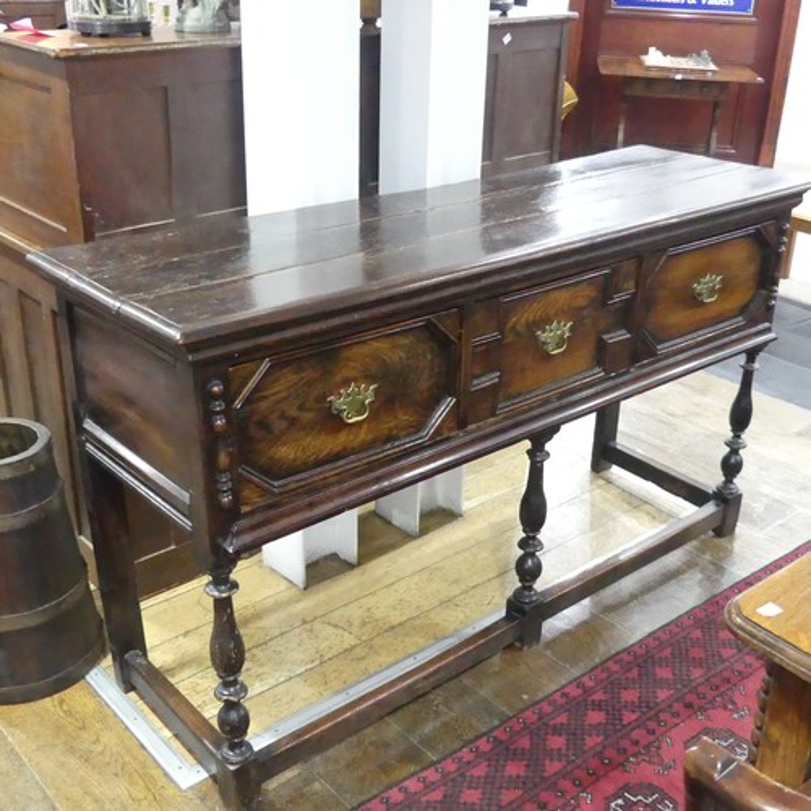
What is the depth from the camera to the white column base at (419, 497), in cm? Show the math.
Opposite edges: (375, 511), (464, 475)
True size across the line of sight ~ 26.3 cm
Size in pixels = sqrt((464 - 375)**2 + (511 - 475)**2) = 96 px
Focal length ~ 1020 px
Depth = focal length * true size / size in pixels = 1020 * 26.3 / 96 = 279.4 cm
